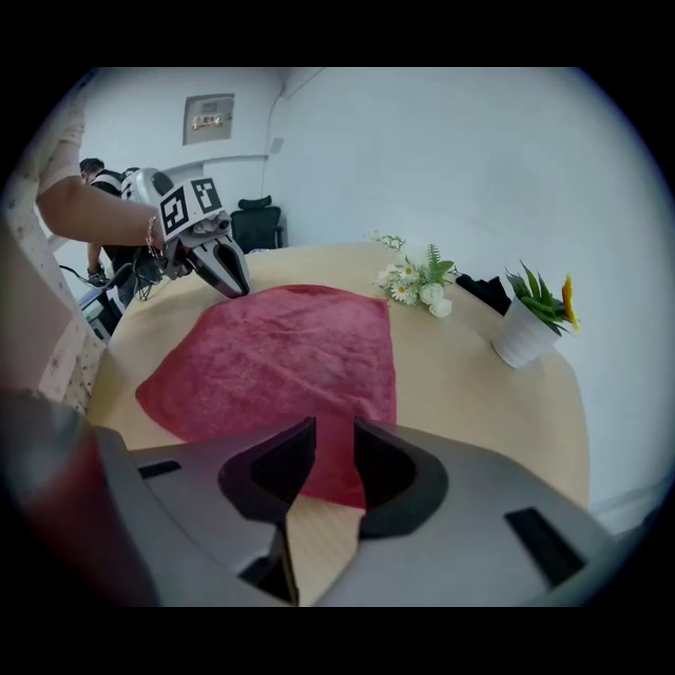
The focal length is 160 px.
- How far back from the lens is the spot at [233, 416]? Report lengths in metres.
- It's about 0.122 meters away.
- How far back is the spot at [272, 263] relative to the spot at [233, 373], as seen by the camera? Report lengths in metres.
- Just about 0.230 meters.
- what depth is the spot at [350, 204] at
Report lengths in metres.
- Close to 0.739 meters.
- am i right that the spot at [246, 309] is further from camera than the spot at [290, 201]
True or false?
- false
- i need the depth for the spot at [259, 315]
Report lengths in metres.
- Somewhere near 0.218 meters.
